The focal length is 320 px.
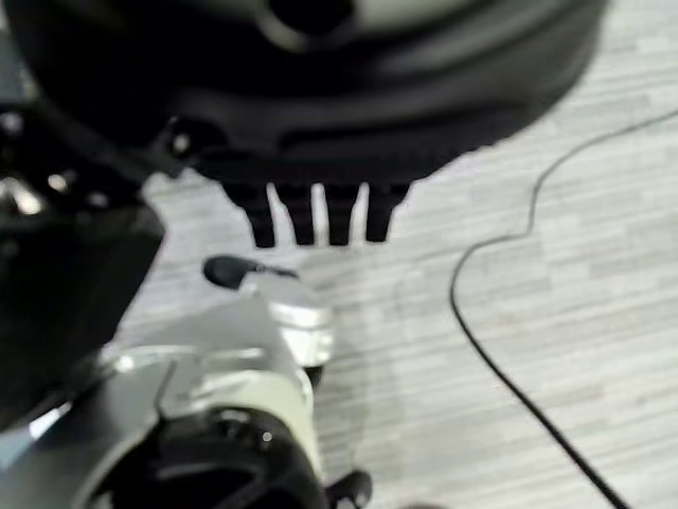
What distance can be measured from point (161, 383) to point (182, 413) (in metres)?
0.018

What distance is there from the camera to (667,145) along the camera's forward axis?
0.684 metres

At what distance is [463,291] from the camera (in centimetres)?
65.7

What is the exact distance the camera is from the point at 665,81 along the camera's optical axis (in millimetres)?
685

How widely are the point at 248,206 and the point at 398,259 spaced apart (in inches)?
21.87

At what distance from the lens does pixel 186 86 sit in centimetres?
4.3

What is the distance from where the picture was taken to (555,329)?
66.3cm

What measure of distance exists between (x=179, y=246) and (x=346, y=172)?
622mm

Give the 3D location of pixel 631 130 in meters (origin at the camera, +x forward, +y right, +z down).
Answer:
(0.679, 0.635, -0.288)

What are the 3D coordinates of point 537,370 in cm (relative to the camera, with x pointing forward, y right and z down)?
(66.1, 41.5, 22.0)

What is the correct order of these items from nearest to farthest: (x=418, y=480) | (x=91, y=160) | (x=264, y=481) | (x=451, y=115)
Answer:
(x=451, y=115)
(x=91, y=160)
(x=264, y=481)
(x=418, y=480)

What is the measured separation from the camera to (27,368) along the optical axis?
86 millimetres

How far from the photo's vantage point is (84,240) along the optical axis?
76mm

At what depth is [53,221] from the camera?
0.068m

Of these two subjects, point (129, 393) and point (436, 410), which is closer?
point (129, 393)

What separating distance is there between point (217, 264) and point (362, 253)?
0.289 meters

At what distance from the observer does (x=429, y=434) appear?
2.132 ft

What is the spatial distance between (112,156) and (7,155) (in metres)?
0.018

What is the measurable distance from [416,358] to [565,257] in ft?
1.239

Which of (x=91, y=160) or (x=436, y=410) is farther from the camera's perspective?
(x=436, y=410)

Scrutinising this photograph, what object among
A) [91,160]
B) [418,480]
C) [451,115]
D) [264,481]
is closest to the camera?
[451,115]

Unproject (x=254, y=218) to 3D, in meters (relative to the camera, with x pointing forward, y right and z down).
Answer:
(0.130, -0.034, -0.019)

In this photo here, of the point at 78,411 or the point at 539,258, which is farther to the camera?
the point at 539,258
